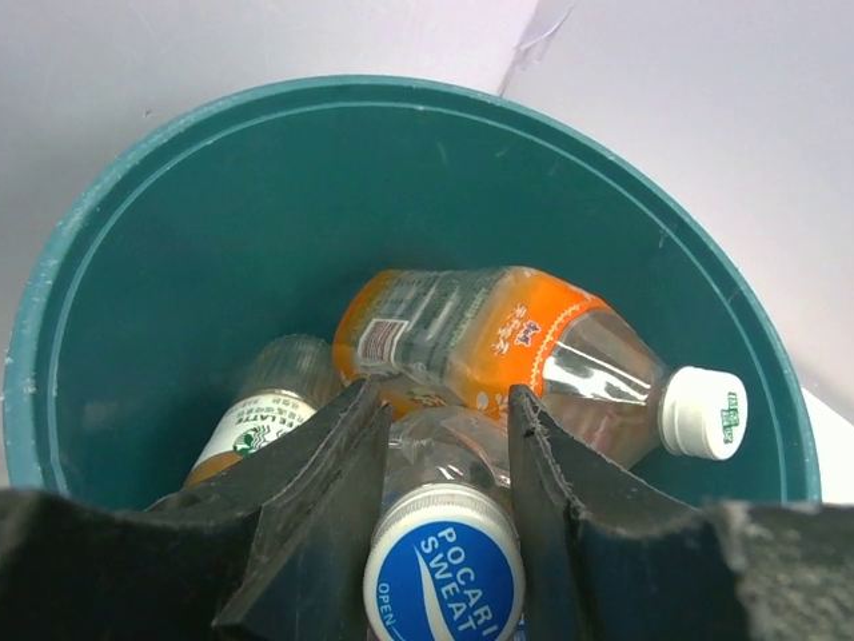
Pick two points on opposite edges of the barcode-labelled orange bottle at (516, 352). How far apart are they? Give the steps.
Physical size ≈ 17.5 cm
Endpoints: (345, 315), (746, 404)
Size in the image = √((746 − 345)² + (404 − 315)²) = 411 px
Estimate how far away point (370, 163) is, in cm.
24.5
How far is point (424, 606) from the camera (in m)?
0.098
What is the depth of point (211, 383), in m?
0.252
